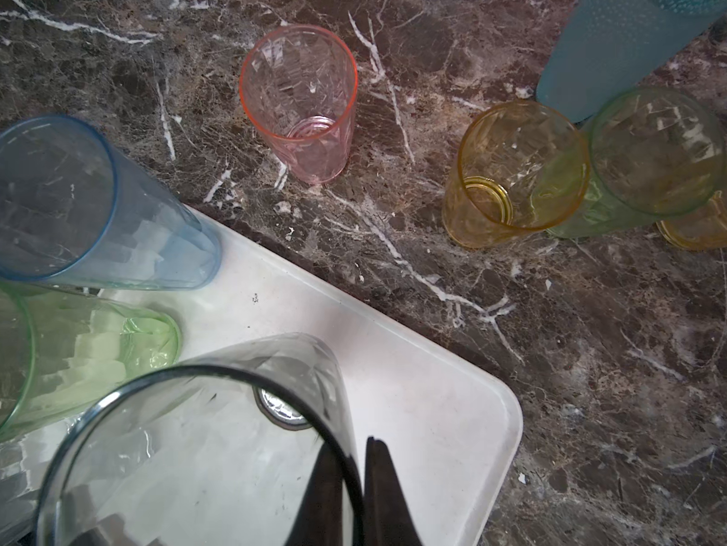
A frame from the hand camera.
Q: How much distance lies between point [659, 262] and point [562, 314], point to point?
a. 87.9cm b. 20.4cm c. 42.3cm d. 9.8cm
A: d. 9.8cm
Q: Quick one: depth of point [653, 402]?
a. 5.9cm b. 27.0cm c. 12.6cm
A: b. 27.0cm
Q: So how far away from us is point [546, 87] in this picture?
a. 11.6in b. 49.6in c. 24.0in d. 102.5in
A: a. 11.6in
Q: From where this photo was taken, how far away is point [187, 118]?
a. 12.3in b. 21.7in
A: a. 12.3in
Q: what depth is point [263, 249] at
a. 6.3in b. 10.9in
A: b. 10.9in
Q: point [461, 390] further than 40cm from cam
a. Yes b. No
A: b. No
